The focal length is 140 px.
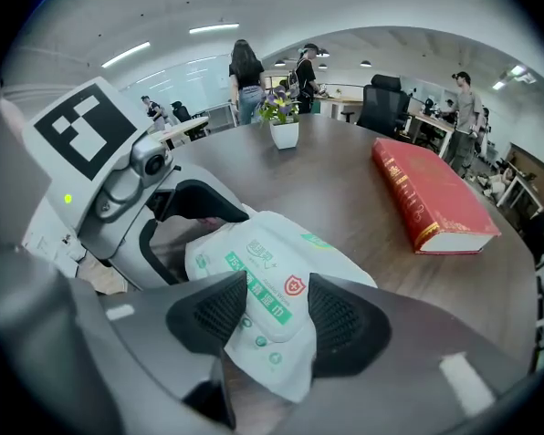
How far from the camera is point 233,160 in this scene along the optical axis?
34.5 cm

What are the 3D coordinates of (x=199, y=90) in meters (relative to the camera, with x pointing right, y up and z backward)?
(-2.402, 3.999, -3.109)

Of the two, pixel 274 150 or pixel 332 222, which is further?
pixel 274 150

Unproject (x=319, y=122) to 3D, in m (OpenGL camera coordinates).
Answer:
(0.215, 0.438, -0.531)

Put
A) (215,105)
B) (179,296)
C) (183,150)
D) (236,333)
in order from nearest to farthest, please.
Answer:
(179,296), (236,333), (183,150), (215,105)

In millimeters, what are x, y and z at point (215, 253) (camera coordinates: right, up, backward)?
(-56, -37, -132)

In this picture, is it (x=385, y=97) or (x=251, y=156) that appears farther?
(x=385, y=97)

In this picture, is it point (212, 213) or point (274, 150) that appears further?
point (274, 150)

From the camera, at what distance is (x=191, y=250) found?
14.2 cm

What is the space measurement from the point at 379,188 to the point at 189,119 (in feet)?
12.69

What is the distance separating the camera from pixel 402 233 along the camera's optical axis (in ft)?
0.48

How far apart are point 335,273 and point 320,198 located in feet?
0.45

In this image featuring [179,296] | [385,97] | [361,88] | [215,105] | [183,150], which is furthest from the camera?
[215,105]

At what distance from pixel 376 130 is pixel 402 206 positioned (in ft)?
5.42

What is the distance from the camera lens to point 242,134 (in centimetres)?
51.4

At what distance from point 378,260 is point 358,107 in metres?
2.45

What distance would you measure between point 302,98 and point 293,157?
196.2cm

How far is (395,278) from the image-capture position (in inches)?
4.55

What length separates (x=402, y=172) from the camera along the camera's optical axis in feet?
0.54

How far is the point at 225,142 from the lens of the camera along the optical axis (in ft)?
1.55

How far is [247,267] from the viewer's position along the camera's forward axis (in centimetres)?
11.6

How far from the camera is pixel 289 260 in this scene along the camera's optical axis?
0.12 metres

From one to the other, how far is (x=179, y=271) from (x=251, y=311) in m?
0.12
